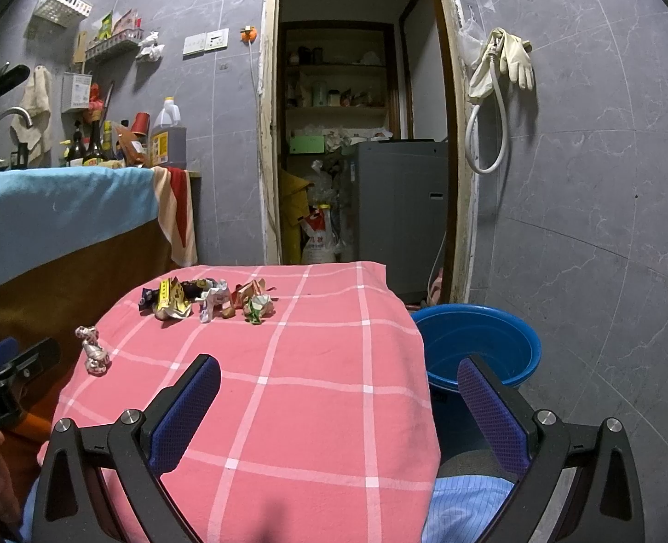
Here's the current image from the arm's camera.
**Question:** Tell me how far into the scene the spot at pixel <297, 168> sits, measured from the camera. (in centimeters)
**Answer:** Approx. 193.6 centimeters

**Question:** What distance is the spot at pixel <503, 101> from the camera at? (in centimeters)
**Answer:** Approx. 74.7 centimeters

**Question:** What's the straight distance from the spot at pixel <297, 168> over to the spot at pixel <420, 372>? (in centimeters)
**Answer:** Approx. 188.4 centimeters

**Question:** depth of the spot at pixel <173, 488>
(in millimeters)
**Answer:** Approx. 136 millimeters

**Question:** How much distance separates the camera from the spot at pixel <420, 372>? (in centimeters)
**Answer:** Approx. 30.0 centimeters

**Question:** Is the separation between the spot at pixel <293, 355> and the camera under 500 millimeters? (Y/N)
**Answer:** Y

